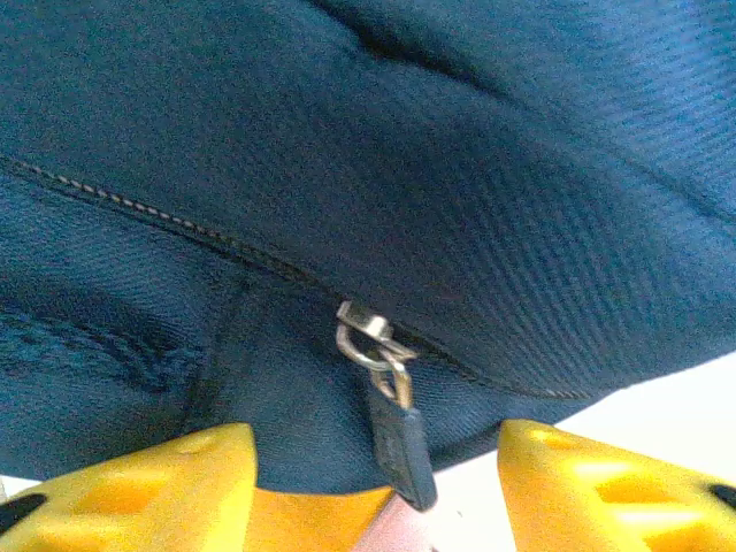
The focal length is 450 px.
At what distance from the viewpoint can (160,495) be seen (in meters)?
0.063

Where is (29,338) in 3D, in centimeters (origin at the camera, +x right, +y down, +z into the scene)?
(-7.1, 1.3, 9.3)

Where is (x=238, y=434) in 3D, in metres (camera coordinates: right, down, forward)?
(-0.024, 0.030, 0.085)

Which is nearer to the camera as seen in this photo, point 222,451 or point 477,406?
point 222,451

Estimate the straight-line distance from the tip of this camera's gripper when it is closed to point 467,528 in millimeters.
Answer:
66

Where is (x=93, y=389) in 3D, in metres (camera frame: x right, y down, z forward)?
(-0.059, 0.024, 0.096)

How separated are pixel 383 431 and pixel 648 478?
5.1 cm

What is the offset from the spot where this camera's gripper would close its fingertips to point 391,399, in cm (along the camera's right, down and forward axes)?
(0.3, -0.9, 0.1)

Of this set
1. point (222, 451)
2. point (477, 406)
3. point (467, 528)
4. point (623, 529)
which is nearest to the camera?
point (623, 529)

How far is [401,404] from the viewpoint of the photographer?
0.094 meters

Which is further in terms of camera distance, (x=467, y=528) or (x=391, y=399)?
(x=467, y=528)

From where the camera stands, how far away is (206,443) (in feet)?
0.265

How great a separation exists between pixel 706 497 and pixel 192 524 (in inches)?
2.78

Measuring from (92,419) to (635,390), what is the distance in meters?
0.157

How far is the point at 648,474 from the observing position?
6.8 centimetres

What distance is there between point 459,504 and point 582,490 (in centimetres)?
8.5

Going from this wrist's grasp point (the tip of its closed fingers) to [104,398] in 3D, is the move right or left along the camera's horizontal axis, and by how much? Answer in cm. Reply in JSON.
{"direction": "left", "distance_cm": 5.8}

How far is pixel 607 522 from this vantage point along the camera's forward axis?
0.184 feet

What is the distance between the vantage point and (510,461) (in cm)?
8.3

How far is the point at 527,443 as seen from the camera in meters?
0.078

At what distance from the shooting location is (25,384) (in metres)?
0.095

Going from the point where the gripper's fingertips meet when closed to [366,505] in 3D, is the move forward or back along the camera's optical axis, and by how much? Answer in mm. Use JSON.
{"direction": "forward", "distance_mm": 49}

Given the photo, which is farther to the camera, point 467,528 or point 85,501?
point 467,528

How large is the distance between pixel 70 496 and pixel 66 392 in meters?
0.040

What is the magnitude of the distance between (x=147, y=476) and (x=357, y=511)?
0.089 meters

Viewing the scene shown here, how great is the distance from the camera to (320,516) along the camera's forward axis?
0.143m

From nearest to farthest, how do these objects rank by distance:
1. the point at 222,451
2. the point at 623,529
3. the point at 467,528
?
the point at 623,529
the point at 222,451
the point at 467,528
